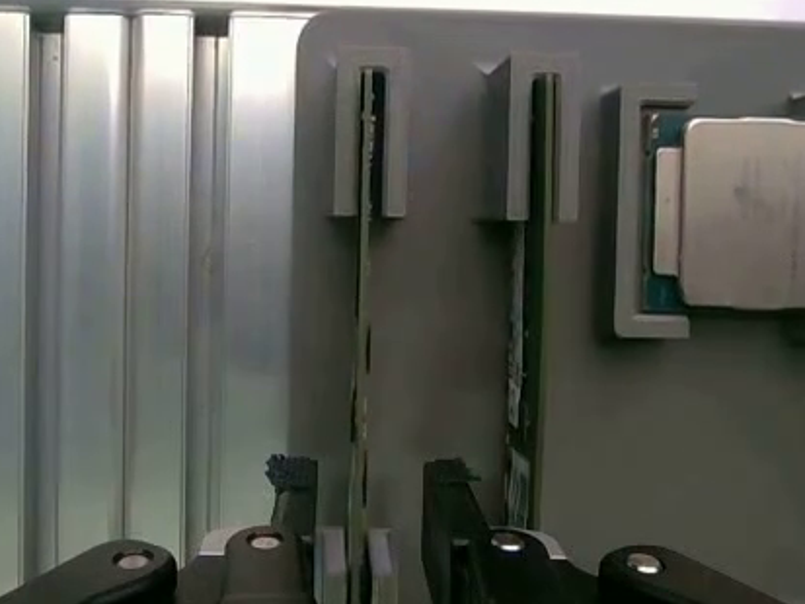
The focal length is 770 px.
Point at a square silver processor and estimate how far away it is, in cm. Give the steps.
Position in the image: (763, 186)
Endpoints: (763, 119), (763, 308)
Apparent size = 308 - 119 = 189 px
True size: about 4.3 cm
Distance = focal length * true size / apparent size = 770 * 4.3 / 189 = 17.5 cm
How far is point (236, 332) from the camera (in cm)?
18.7
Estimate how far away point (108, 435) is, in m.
0.189
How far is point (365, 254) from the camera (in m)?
0.160
